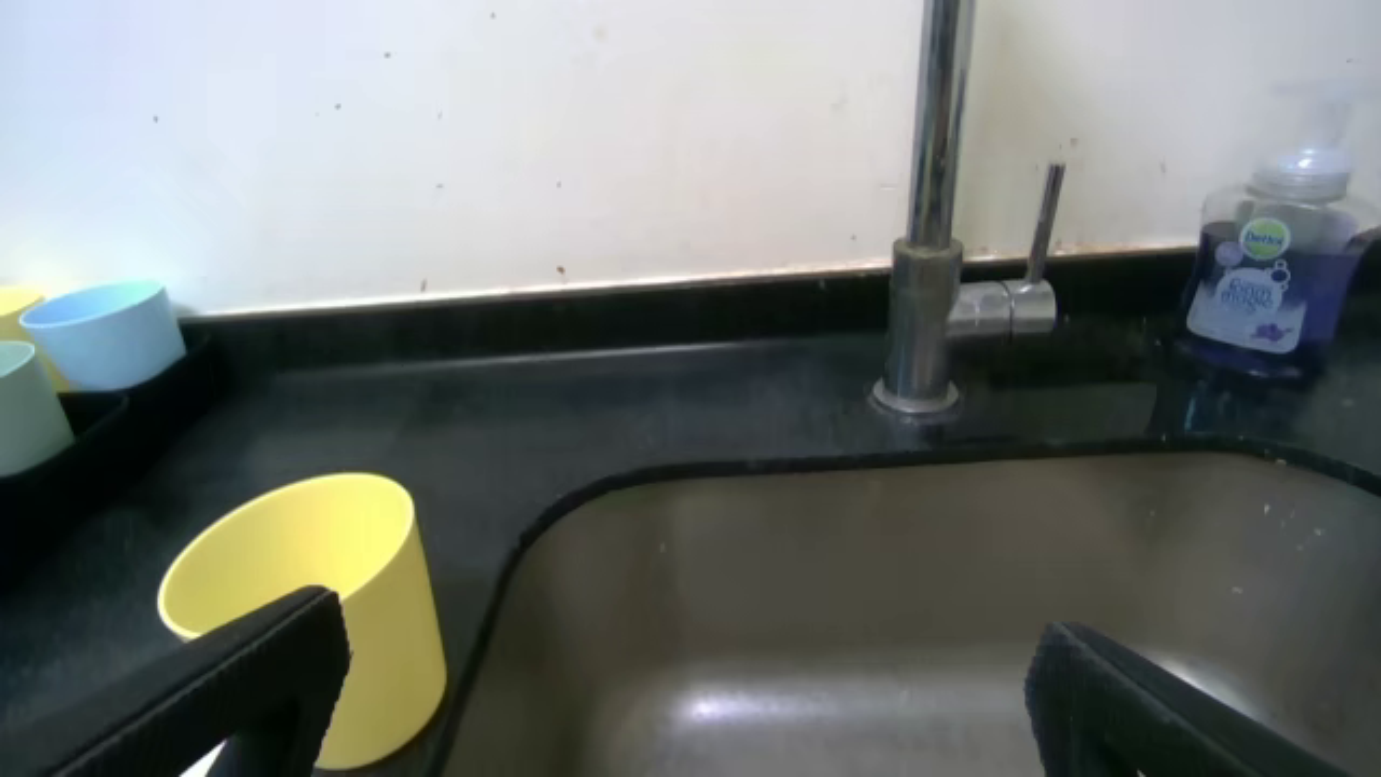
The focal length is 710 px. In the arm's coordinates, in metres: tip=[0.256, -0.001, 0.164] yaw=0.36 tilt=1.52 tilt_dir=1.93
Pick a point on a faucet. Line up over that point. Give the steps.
Faucet: at (941, 309)
Spot straight below the gripper: below the picture
Error right in the picture ~ 0.123 m
Error up in the picture ~ 0.290 m
Picture right, in the arm's axes = (cos(yaw), sin(yaw)) = (cos(0.36), sin(0.36)) = (0.936, 0.352)
Picture up, in the arm's axes = (-sin(yaw), cos(yaw)) = (-0.352, 0.936)
Move = error right * picture right + error up * picture up = 0.123 * (0.936, 0.352) + 0.290 * (-0.352, 0.936) = (0.013, 0.315) m
New position = tip + move = (0.256, -0.001) + (0.013, 0.315) = (0.269, 0.314) m
Distance to move = sqrt(0.013**2 + 0.315**2) = 0.315 m
Lined up already (within 0.02 m)? 0.315 >= 0.02, so no
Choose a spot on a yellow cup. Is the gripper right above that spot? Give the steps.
Yellow cup: at (324, 532)
Spot straight below the gripper: below the picture
Error right in the picture ~ -0.149 m
Error up in the picture ~ 0.131 m
Picture right, in the arm's axes = (cos(yaw), sin(yaw)) = (cos(0.36), sin(0.36)) = (0.936, 0.352)
Picture up, in the arm's axes = (-sin(yaw), cos(yaw)) = (-0.352, 0.936)
Move = error right * picture right + error up * picture up = -0.149 * (0.936, 0.352) + 0.131 * (-0.352, 0.936) = (-0.186, 0.070) m
New position = tip + move = (0.256, -0.001) + (-0.186, 0.070) = (0.070, 0.069) m
Distance to move = sqrt((-0.186)**2 + 0.070**2) = 0.199 m
Lined up (within 0.02 m)? 0.199 >= 0.02, so no
